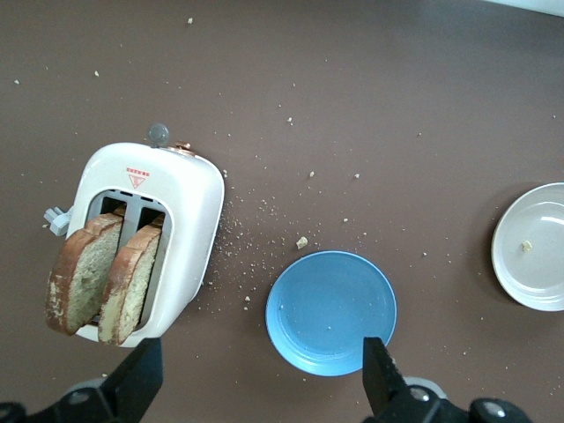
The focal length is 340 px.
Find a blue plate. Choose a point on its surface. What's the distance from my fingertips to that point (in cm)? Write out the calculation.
Where the fingertips would meet: pixel (263, 344), depth ≈ 16.4 cm
Blue plate: pixel (331, 300), depth ≈ 52.9 cm
Ahead = object depth - fingertip depth = 52.9 - 16.4 = 36.5 cm
Right of the fingertips ≈ 8.3 cm
Down from the fingertips ≈ 6.9 cm
Distance = sqrt(ahead^2 + right^2 + down^2) = sqrt(36.5^2 + 8.3^2 + 6.9^2) = 38.1 cm
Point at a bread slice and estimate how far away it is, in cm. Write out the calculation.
Location: (79, 273)
Opposite edges: (63, 332), (96, 217)
Size in pixels = sqrt((96 - 63)^2 + (332 - 217)^2) = 120 px
Real size ≈ 10.7 cm
Depth = focal length * real size / size in pixels = 340 * 10.7 / 120 = 30.3 cm
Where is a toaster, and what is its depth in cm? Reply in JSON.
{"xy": [155, 180], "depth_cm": 34.8}
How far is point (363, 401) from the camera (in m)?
0.556
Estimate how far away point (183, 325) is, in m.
0.534
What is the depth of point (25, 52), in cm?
48.1
